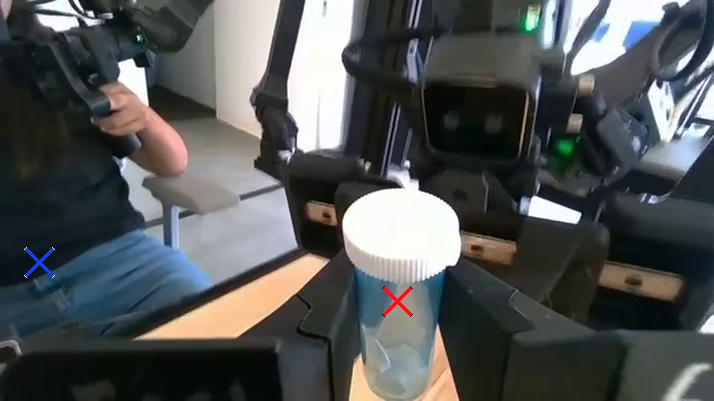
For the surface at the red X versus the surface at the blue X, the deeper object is the surface at the blue X.
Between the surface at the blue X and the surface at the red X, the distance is 21.7 inches.
